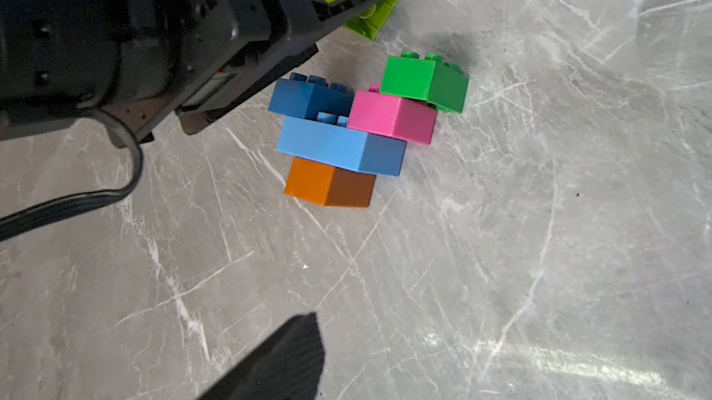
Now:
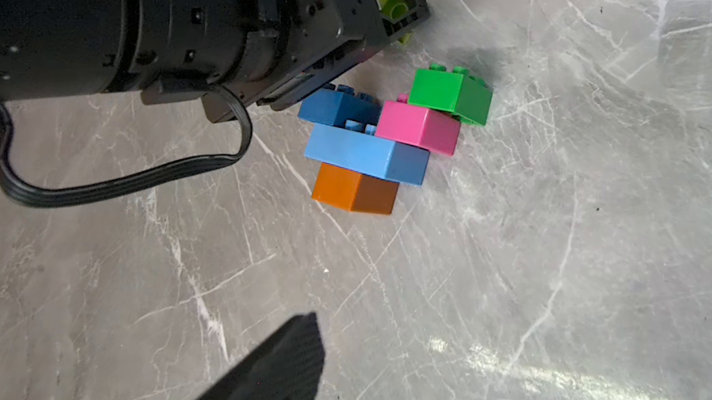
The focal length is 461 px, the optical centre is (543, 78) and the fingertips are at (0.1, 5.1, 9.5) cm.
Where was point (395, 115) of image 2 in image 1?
[368, 106]
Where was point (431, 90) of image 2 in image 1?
[403, 79]
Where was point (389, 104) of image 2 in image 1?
[361, 94]
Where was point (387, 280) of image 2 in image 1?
[367, 274]
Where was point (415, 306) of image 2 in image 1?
[395, 299]
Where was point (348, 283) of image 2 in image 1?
[327, 278]
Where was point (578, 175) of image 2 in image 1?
[557, 160]
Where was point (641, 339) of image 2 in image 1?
[624, 325]
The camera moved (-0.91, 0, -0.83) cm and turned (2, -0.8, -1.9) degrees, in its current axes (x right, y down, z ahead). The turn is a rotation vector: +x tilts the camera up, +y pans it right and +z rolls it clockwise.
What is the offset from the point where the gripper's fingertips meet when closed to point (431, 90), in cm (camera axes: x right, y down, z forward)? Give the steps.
Match in image 1: (403, 79)
Lens distortion: small
Without the rotation = (403, 79) rotated by (-2, 0.8, 1.9) degrees = (410, 91)
Parallax in x = 410 − 431 = -21 px
Pixels from centre = 410 − 543 = -133 px
Depth = (focal length × move right − pixels from centre × move ahead) ÷ parallax = (461 × (-0.91) − (-133) × (-0.83)) ÷ (-21) = (-419.51 − 110.39) ÷ (-21) = -529.9 ÷ (-21) = 25.2 cm
Right of the camera = (x − centre x) × depth ÷ focal length = (431 − 543) × 25.2 ÷ 461 = -6.1 cm
Down from the camera = (y − centre y) × depth ÷ focal length = (90 − 78) × 25.2 ÷ 461 = 0.7 cm
From the fingertips = (right, down, depth) − fingertips = (-6.1, 0.7, 25.2) − (0.1, 5.1, 9.5) = (-6.2, -4.4, 15.7) cm
Between the fingers? no
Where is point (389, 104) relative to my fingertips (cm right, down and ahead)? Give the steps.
Match in image 1: (361, 94)
Lens distortion: small
Without the rotation = (361, 94) rotated by (-2, 0.8, 1.9) degrees = (367, 104)
Parallax in x = 367 − 389 = -22 px
Pixels from centre = 367 − 543 = -176 px
Depth = (focal length × move right − pixels from centre × move ahead) ÷ parallax = (461 × (-0.91) − (-176) × (-0.83)) ÷ (-22) = (-419.51 − 146.08) ÷ (-22) = -565.59 ÷ (-22) = 25.7 cm
Right of the camera = (x − centre x) × depth ÷ focal length = (389 − 543) × 25.7 ÷ 461 = -8.6 cm
Down from the camera = (y − centre y) × depth ÷ focal length = (104 − 78) × 25.7 ÷ 461 = 1.4 cm
From the fingertips = (right, down, depth) − fingertips = (-8.6, 1.4, 25.7) − (0.1, 5.1, 9.5) = (-8.7, -3.7, 16.2) cm
Between the fingers? no
